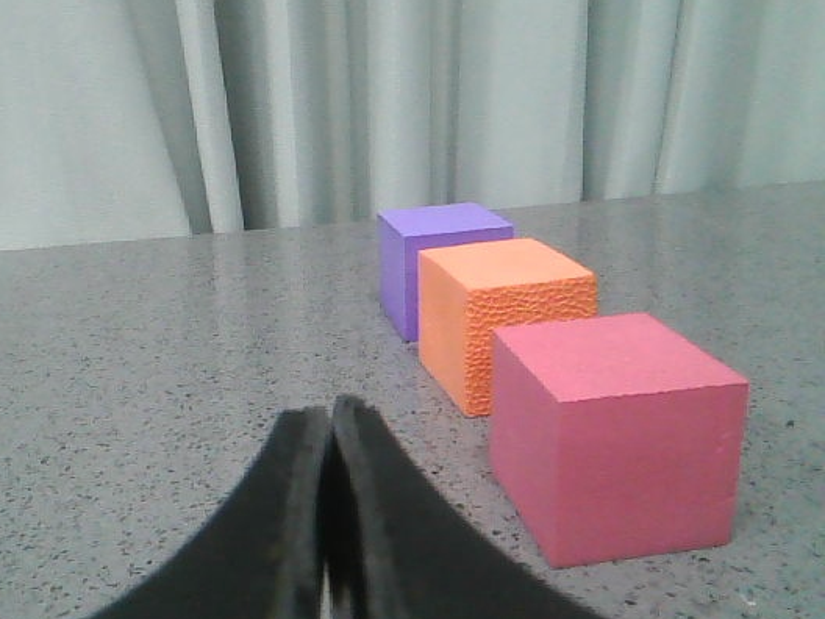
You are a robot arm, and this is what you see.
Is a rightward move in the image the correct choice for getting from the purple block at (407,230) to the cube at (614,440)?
yes

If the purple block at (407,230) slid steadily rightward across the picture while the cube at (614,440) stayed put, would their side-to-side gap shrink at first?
yes

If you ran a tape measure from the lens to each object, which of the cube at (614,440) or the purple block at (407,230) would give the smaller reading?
the cube

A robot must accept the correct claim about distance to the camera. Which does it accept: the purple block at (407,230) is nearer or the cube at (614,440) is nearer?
the cube is nearer

